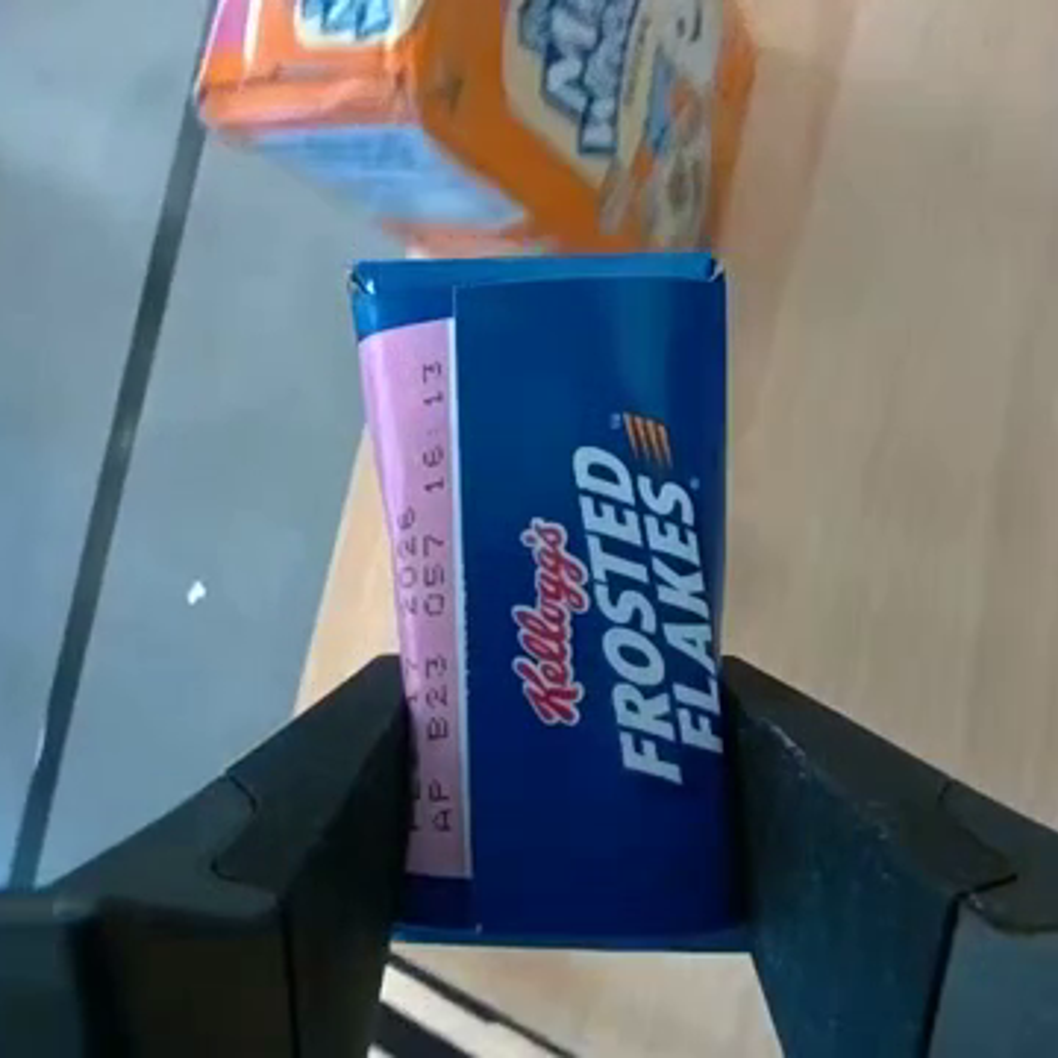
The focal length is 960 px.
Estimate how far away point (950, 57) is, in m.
0.203
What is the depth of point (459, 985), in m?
0.246
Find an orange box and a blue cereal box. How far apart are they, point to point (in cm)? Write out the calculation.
Orange box: at (524, 121), depth ~ 15.1 cm
Blue cereal box: at (539, 362), depth ~ 9.2 cm
Difference in the image plane ~ 4.9 cm
Depth difference = 15.1 - 9.2 = 5.9 cm
Distance = sqrt(difference in the image plane**2 + depth difference**2) = sqrt(4.9**2 + 5.9**2) = 7.7 cm
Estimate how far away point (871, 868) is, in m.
0.067
